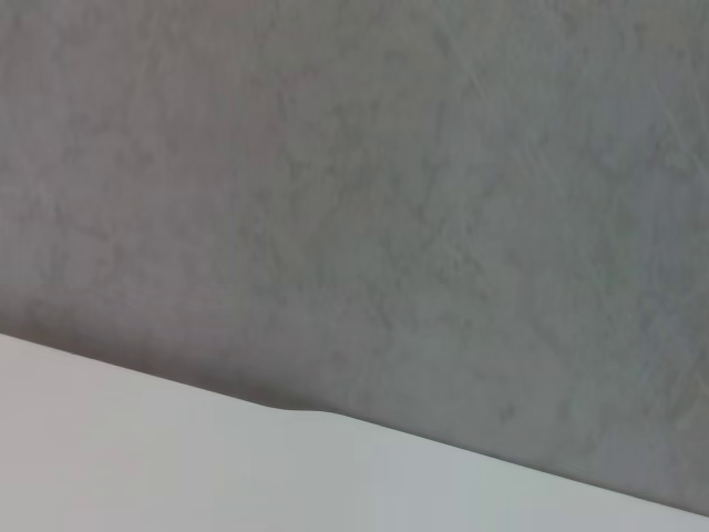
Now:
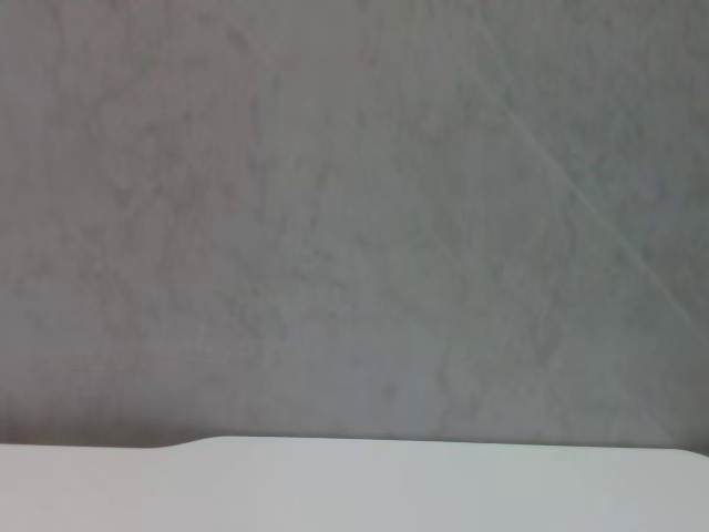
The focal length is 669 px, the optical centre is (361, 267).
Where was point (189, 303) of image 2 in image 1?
[332, 281]
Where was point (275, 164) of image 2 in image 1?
[446, 167]
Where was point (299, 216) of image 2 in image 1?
[457, 222]
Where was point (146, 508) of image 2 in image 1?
[264, 463]
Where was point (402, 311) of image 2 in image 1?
[536, 338]
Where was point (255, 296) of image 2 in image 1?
[395, 289]
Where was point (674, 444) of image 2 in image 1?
out of view
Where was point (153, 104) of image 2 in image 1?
[345, 87]
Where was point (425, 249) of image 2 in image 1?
[576, 282]
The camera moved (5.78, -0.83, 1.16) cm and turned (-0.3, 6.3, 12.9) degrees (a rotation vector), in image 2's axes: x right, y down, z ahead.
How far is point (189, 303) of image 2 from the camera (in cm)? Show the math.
Same point in image 1: (332, 281)
Lens distortion: small
With the camera's turn undone = (332, 281) rotated by (0.3, -6.3, -12.9) degrees = (262, 292)
Parallax in x = 262 − 189 = 73 px
Pixels from centre = 262 − 361 = -99 px
Depth = (focal length × move right − pixels from centre × move ahead) ÷ parallax = (669 × 5.78 − (-99) × 1.16) ÷ 73 = (3866.82 − (-114.84)) ÷ 73 = 3981.66 ÷ 73 = 54.5 cm
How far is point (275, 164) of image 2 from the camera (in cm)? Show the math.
Same point in image 1: (446, 167)
Lens distortion: small
With the camera's turn undone = (446, 167) rotated by (0.3, -6.3, -12.9) degrees = (348, 156)
Parallax in x = 348 − 275 = 73 px
Pixels from centre = 348 − 361 = -13 px
Depth = (focal length × move right − pixels from centre × move ahead) ÷ parallax = (669 × 5.78 − (-13) × 1.16) ÷ 73 = (3866.82 − (-15.08)) ÷ 73 = 3881.9 ÷ 73 = 53.2 cm
